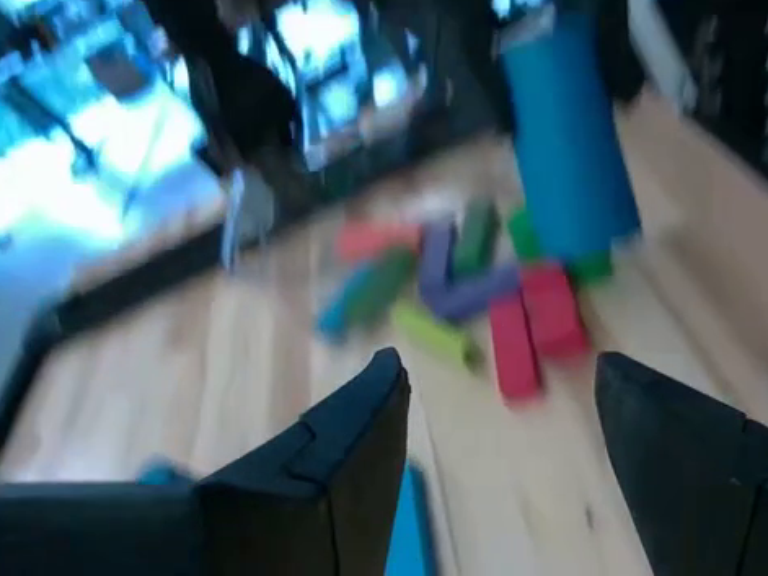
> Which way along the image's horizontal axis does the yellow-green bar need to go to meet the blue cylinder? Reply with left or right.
right
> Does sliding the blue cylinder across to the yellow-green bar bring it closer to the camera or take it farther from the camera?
farther
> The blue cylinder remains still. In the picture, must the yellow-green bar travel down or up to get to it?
up
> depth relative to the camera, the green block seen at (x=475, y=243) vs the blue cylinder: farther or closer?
farther
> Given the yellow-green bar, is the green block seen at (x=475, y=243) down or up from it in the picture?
up
